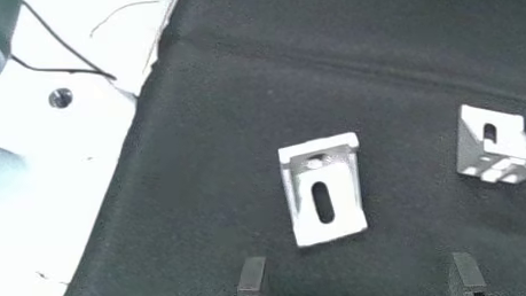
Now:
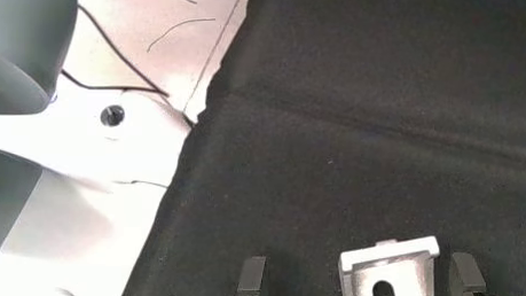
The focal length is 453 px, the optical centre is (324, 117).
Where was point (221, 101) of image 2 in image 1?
[171, 48]
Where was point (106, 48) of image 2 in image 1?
[45, 35]
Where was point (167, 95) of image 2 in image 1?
[115, 79]
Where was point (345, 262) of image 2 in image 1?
[283, 155]
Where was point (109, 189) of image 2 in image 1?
[65, 167]
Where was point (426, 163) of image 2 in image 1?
[351, 89]
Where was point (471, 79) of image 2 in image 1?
[386, 19]
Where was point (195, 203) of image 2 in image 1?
[155, 134]
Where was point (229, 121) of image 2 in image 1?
[180, 64]
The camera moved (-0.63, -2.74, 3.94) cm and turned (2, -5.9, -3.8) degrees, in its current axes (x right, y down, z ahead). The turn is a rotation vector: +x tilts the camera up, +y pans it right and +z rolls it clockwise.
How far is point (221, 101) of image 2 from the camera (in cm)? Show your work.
Same point in image 1: (171, 48)
Lens distortion: small
With the camera's turn undone = (171, 48) rotated by (-2, 5.9, 3.8) degrees = (226, 58)
Parallax in y = 58 − 101 = -43 px
Pixels from centre = 58 − 117 = -59 px
Depth = (focal length × move down − pixels from centre × move ahead) / parallax = (453 × (-2.74) − (-59) × 3.94) / (-43) = (-1241.22 − (-232.46)) / (-43) = -1008.76 / (-43) = 23.5 cm
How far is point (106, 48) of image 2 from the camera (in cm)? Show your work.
Same point in image 1: (45, 35)
Lens distortion: small
With the camera's turn undone = (45, 35) rotated by (-2, 5.9, 3.8) degrees = (112, 40)
Parallax in y = 40 − 48 = -8 px, too small to triangulate
Estimated depth ≈ 101.5 cm
